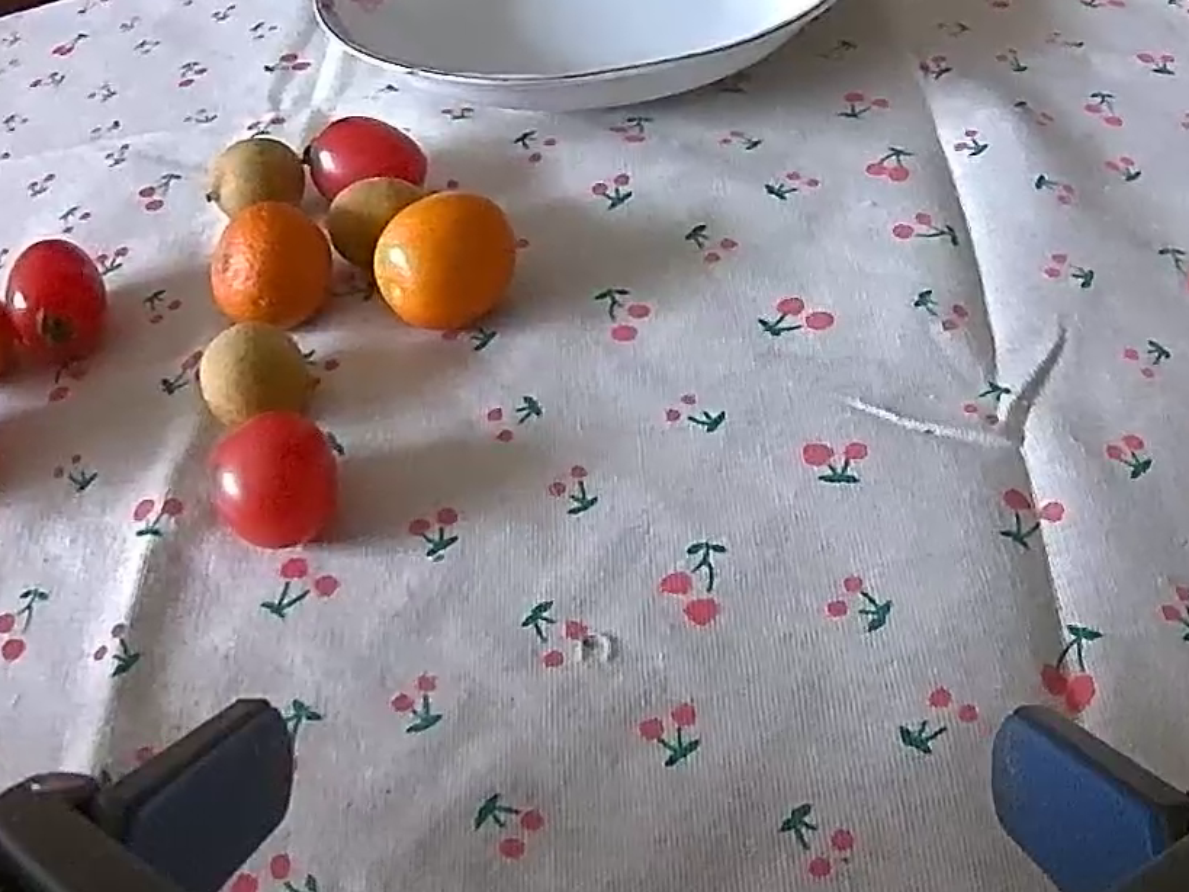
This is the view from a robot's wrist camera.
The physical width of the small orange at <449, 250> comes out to 0.036m.
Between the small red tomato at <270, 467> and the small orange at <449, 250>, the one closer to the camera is the small red tomato.
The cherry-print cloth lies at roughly 0.250m from the camera.
